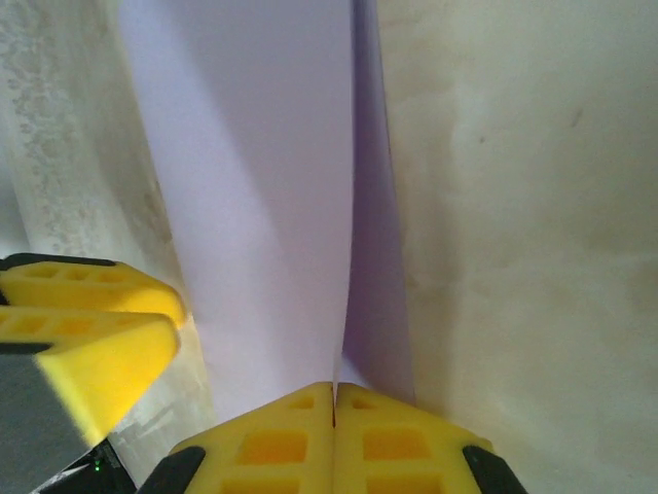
Of the spot at pixel (355, 23) and the spot at pixel (280, 327), the one with the larger depth is the spot at pixel (280, 327).
In the real scene, the spot at pixel (280, 327) and the spot at pixel (191, 273) are separated by 56 millimetres, point to point.
Between the spot at pixel (495, 200) and the spot at pixel (191, 273), the one that lies farther from the camera is the spot at pixel (191, 273).
The spot at pixel (589, 417) and the spot at pixel (488, 124) sit about 45 millimetres from each other.
From the lens, the spot at pixel (60, 18) is about 200 millimetres away.
The vector from the spot at pixel (495, 200) to the spot at pixel (60, 18) has a length of 238 millimetres.
